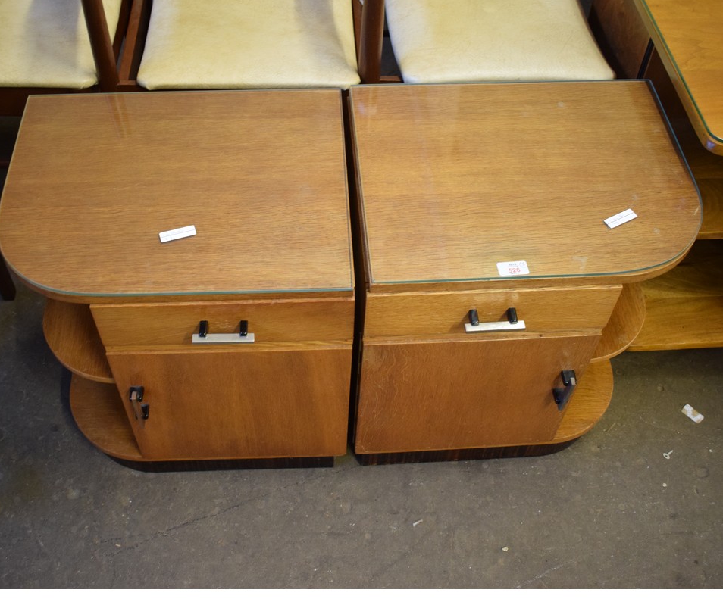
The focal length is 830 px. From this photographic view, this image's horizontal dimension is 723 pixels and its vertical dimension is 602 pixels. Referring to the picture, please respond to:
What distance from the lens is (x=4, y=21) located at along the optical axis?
1551 millimetres

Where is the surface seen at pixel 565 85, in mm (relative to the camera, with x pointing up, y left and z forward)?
(367, -348, 1409)

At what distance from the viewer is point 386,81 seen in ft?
5.17

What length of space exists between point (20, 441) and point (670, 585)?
123cm

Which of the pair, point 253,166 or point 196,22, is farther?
point 196,22

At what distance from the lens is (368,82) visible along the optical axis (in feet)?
5.01

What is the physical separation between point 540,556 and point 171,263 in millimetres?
847

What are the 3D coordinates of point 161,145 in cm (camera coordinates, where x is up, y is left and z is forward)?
(25, 32, 130)

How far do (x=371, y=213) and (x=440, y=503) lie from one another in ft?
2.02

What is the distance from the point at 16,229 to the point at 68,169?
0.44 ft

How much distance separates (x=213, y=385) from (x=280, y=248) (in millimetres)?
277

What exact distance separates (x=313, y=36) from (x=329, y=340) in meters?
0.64

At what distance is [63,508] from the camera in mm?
1507

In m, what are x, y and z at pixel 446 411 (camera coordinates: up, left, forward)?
(-0.19, -0.14, 1.42)

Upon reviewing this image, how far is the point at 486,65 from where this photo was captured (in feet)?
4.90

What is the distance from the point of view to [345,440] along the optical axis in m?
1.48

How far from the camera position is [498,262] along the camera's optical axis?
117 centimetres

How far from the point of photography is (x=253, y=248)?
118 centimetres

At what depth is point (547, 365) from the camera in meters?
1.34

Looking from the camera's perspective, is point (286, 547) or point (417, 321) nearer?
point (417, 321)
